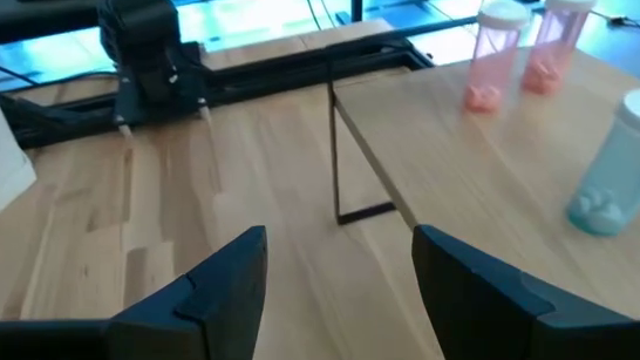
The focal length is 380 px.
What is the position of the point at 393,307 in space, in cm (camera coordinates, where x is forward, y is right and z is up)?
(31.1, 5.9, -10.4)

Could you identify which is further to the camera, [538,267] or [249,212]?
[249,212]

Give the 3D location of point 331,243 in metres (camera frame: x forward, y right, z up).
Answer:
(0.360, 0.010, -0.059)

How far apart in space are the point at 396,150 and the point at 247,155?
269 mm

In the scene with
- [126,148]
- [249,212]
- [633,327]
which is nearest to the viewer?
[633,327]

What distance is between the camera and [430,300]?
95 millimetres

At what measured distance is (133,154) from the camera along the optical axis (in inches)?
18.58

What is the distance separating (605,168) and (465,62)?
160mm

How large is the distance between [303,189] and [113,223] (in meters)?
0.202

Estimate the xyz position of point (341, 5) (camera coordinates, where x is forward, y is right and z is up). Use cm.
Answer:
(295.1, 16.7, 136.6)

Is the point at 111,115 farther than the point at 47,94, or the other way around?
the point at 47,94

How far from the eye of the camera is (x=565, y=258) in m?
0.169

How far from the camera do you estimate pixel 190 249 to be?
362 millimetres

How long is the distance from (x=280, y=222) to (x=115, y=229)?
6.74 inches

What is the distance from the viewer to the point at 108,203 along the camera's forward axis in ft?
1.349

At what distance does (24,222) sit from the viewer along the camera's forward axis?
1.303 ft

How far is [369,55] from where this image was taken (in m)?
0.588

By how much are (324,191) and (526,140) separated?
220 mm

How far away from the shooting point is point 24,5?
0.714 meters

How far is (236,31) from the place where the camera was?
2789 millimetres

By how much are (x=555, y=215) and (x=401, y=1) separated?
314.0 cm

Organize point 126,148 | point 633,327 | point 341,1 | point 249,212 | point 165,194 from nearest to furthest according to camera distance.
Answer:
point 633,327, point 249,212, point 165,194, point 126,148, point 341,1

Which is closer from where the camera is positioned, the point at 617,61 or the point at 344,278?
the point at 344,278
